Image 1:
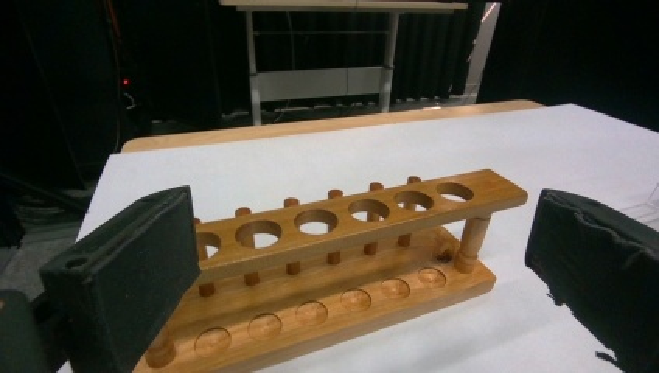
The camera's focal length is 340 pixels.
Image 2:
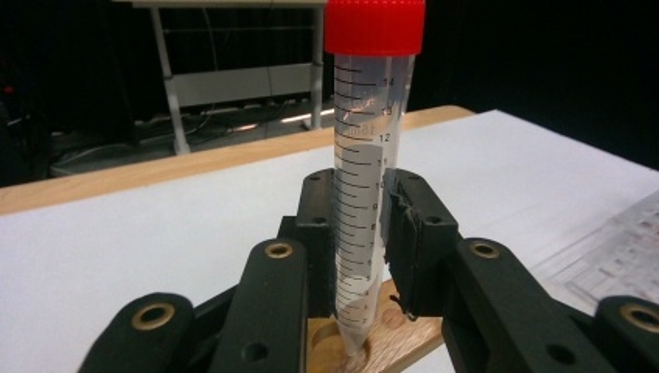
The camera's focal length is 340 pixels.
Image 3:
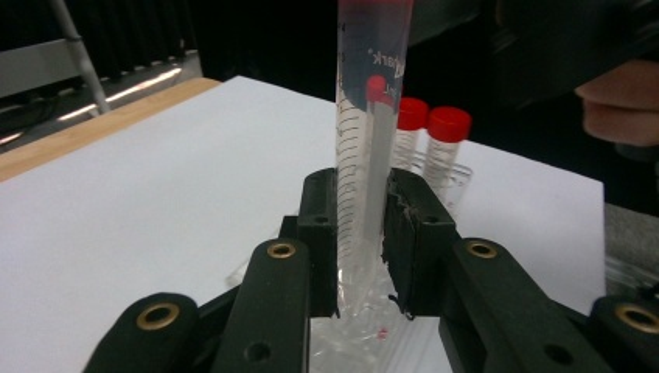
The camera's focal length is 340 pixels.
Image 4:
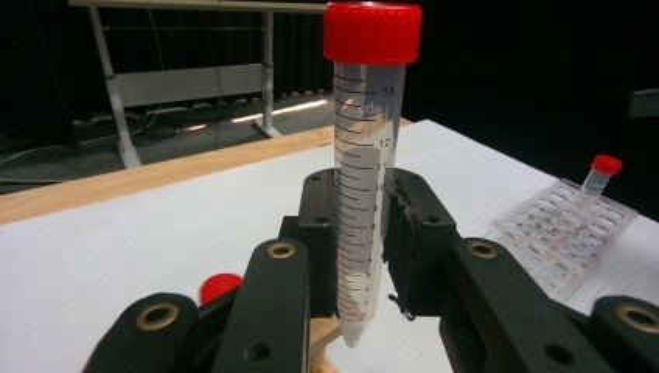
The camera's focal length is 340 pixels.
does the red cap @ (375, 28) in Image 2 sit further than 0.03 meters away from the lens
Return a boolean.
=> True
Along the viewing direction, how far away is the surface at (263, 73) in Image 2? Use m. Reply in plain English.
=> The range from the camera to the surface at (263, 73) in Image 2 is 1.76 meters.
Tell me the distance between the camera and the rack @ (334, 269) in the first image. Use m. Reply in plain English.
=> From where the picture was taken, the rack @ (334, 269) in the first image is about 0.24 meters away.
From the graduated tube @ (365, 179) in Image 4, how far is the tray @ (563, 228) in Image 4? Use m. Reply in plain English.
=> Measured in 3D, the distance from the graduated tube @ (365, 179) in Image 4 to the tray @ (563, 228) in Image 4 is 0.32 meters.
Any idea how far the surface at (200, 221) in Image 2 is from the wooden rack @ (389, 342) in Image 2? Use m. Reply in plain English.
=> The actual distance between the surface at (200, 221) in Image 2 and the wooden rack @ (389, 342) in Image 2 is close to 0.24 meters.
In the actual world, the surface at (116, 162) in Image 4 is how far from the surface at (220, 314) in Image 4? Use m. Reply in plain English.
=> The surface at (116, 162) in Image 4 and the surface at (220, 314) in Image 4 sit about 1.81 meters from each other.
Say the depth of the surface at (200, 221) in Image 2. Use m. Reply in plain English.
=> Relative to the camera, the surface at (200, 221) in Image 2 sits at a depth of 0.32 meters.
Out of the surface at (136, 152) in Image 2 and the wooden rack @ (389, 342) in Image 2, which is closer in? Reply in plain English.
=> The nearer to the camera, of the surface at (136, 152) in Image 2 and the wooden rack @ (389, 342) in Image 2, is the wooden rack @ (389, 342) in Image 2.
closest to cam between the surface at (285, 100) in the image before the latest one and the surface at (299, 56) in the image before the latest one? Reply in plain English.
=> For the surface at (285, 100) in the image before the latest one versus the surface at (299, 56) in the image before the latest one, closer to the camera is the surface at (285, 100) in the image before the latest one.
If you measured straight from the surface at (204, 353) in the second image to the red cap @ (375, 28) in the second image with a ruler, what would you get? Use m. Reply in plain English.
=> The direct distance between the surface at (204, 353) in the second image and the red cap @ (375, 28) in the second image works out to 0.07 meters.
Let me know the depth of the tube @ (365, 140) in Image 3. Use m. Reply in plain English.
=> From where the picture was taken, the tube @ (365, 140) in Image 3 is about 0.08 meters away.
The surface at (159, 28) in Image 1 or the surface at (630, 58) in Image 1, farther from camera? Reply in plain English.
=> Given the surface at (159, 28) in Image 1 and the surface at (630, 58) in Image 1, the farther one from the lens is the surface at (159, 28) in Image 1.
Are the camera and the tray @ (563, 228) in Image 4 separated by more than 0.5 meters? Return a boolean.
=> False
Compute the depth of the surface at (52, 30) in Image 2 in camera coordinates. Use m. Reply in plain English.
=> Along the camera's viewing axis, the surface at (52, 30) in Image 2 is 1.35 meters out.
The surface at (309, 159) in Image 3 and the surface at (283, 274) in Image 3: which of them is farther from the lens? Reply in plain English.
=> Comparing how far the surface at (309, 159) in Image 3 and the surface at (283, 274) in Image 3 are from the camera, the farther is the surface at (309, 159) in Image 3.
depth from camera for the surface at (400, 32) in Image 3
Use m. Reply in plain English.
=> From the lens, the surface at (400, 32) in Image 3 is about 0.06 meters away.
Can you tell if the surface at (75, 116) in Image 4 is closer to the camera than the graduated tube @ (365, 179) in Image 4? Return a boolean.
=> False
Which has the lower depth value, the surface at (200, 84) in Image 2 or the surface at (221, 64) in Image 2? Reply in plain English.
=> Of the surface at (200, 84) in Image 2 and the surface at (221, 64) in Image 2, the one in front from the camera's view is the surface at (200, 84) in Image 2.
